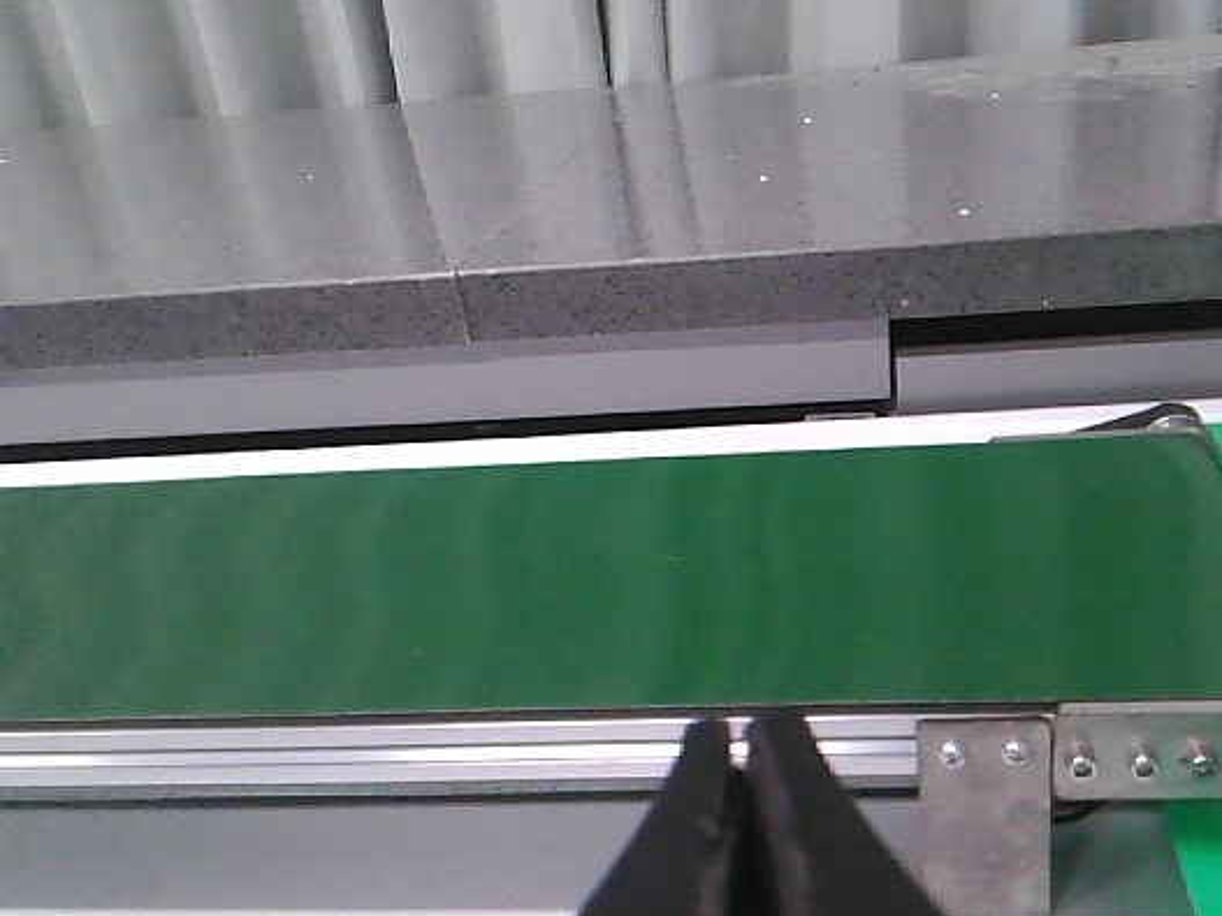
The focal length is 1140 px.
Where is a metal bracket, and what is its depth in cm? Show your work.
Position in the image: (986, 805)
Opposite edges: (924, 818), (1049, 818)
Apparent size = 1049 - 924 = 125 px
Physical size ≈ 3.2 cm
Distance = focal length × physical size / apparent size = 1140 × 3.2 / 125 = 29.2 cm
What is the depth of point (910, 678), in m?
0.30
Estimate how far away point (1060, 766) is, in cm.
28.9
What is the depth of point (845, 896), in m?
0.08
